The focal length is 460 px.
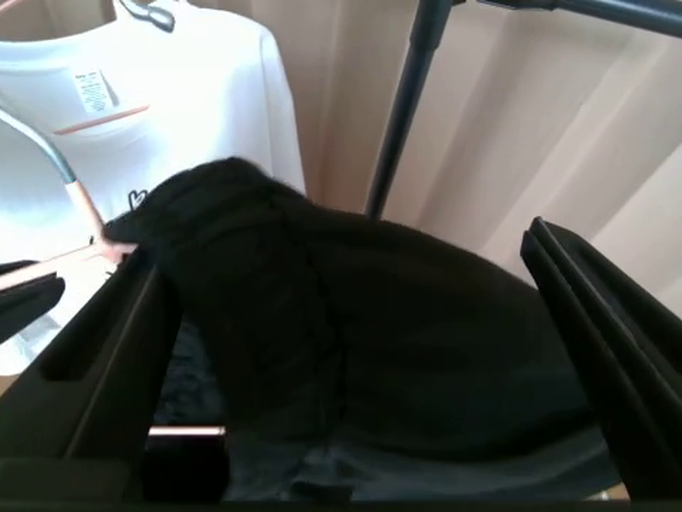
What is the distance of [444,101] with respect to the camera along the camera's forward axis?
68.9 cm

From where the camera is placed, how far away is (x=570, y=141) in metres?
0.681

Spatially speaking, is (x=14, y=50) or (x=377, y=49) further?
(x=377, y=49)

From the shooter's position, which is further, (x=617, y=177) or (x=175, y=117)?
(x=617, y=177)

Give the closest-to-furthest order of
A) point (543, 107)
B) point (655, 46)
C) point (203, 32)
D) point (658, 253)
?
point (203, 32) < point (655, 46) < point (543, 107) < point (658, 253)

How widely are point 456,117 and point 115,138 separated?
49.1cm

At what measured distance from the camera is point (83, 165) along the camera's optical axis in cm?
49.1

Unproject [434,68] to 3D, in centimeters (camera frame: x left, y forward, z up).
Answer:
(-12.6, 63.4, 25.4)

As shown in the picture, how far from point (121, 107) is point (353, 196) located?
17.65 inches

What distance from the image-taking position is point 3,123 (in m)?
0.415

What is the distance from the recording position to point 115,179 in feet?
1.752

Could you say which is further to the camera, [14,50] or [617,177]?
[617,177]

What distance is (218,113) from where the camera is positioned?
0.551 meters

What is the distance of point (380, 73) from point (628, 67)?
1.023 feet

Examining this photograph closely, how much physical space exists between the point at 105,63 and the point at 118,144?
9.0 centimetres

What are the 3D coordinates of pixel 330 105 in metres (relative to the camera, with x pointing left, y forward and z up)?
(0.017, 0.753, 0.243)

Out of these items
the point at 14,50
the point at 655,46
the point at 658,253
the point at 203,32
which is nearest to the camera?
the point at 14,50

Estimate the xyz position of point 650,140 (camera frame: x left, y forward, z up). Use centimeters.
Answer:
(-42.8, 65.1, 16.0)

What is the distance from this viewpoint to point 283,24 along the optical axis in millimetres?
613

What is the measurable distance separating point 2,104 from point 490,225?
734 mm

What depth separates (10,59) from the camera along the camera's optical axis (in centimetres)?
38.8

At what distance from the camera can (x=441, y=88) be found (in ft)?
2.186

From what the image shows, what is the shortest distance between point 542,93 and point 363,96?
249 mm
